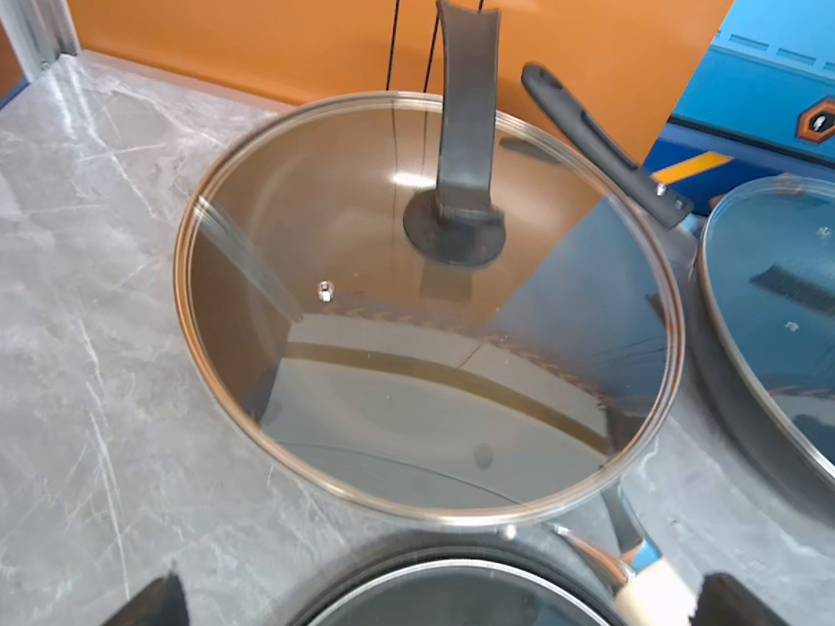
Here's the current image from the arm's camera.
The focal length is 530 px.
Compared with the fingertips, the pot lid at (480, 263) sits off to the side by 0.02 meters right.
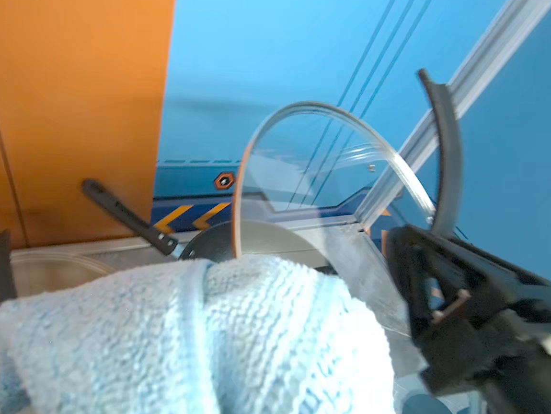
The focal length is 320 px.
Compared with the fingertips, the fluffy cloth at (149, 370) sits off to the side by 0.02 meters left.
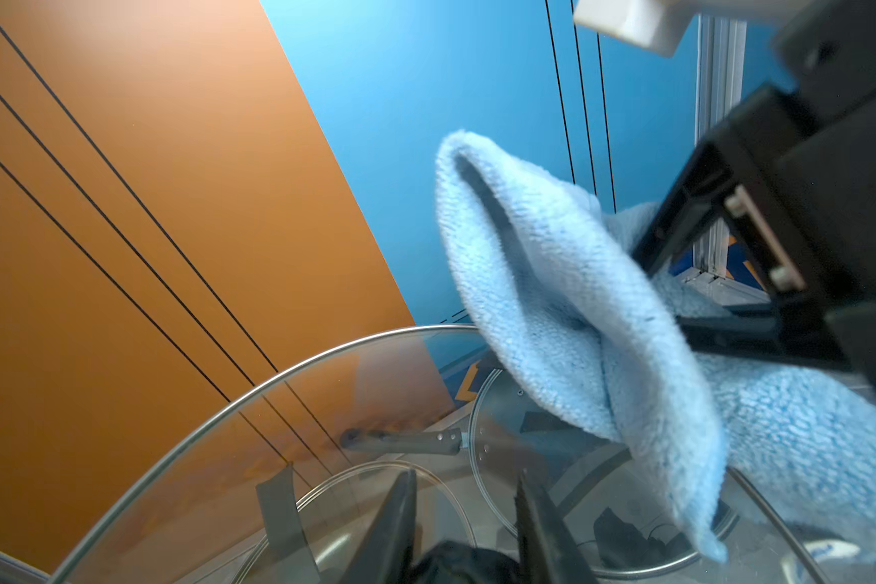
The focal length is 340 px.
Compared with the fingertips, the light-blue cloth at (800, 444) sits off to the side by 0.10 meters right.
